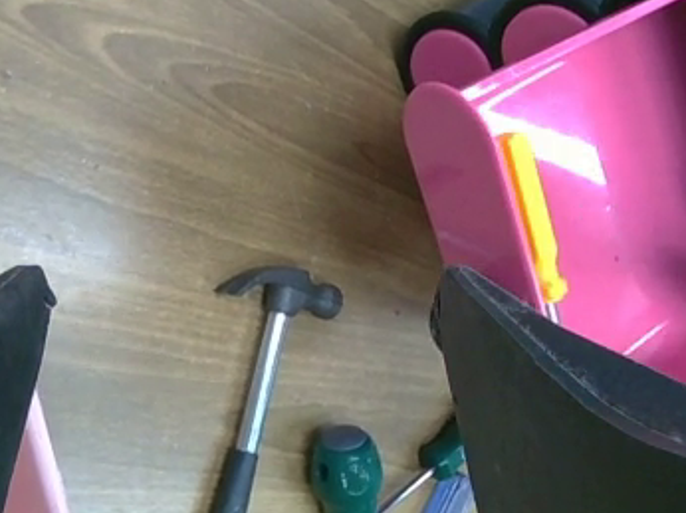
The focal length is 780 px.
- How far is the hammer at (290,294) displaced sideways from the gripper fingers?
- About 0.6 in right, I think.
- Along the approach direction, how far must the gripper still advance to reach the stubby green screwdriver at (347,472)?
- Around 1.9 in to go.
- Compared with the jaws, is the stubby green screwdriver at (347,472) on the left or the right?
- Right, as far as I can tell.
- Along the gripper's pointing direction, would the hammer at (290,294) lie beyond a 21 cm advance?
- no
